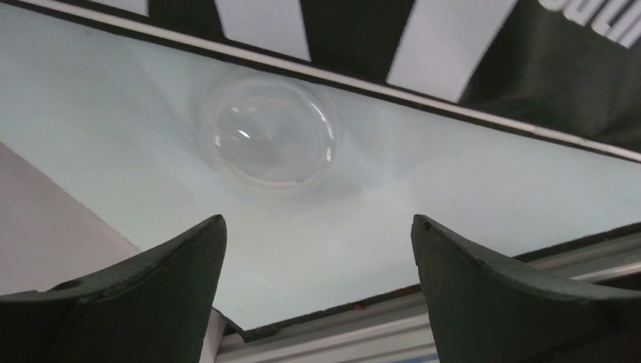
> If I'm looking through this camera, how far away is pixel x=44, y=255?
around 22.1 cm
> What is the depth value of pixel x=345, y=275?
around 22.0 cm
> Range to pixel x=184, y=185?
around 18.0 cm
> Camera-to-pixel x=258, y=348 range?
around 30.3 cm
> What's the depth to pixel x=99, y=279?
around 7.8 cm
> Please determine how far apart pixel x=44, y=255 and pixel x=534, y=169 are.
around 30.7 cm
